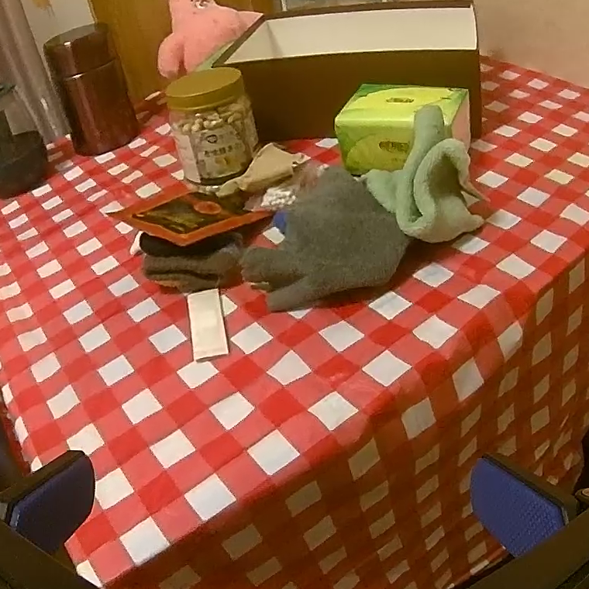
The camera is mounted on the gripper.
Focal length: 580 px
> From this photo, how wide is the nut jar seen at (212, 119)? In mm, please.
approximately 95 millimeters
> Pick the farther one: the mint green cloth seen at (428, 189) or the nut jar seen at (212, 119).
the nut jar
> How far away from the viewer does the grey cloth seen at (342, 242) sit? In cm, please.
approximately 51.5 centimeters
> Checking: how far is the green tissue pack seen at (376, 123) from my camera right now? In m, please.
approximately 0.588 meters
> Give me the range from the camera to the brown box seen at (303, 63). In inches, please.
approximately 26.3 inches
